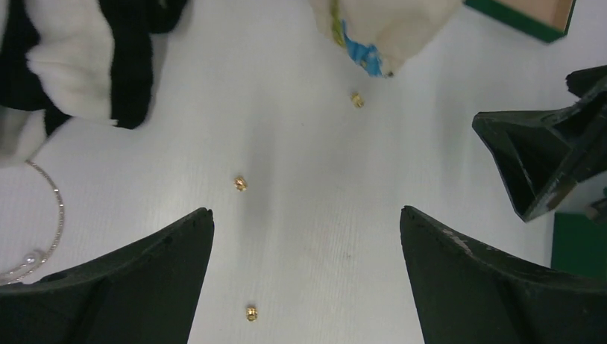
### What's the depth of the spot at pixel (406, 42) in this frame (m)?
0.171 metres

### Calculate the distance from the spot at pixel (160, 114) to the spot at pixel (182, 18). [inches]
3.6 inches

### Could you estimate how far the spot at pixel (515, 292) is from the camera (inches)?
2.5 inches

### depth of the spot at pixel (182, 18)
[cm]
30.1 centimetres

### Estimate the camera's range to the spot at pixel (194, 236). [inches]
4.9 inches

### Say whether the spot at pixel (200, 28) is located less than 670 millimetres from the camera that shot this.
yes

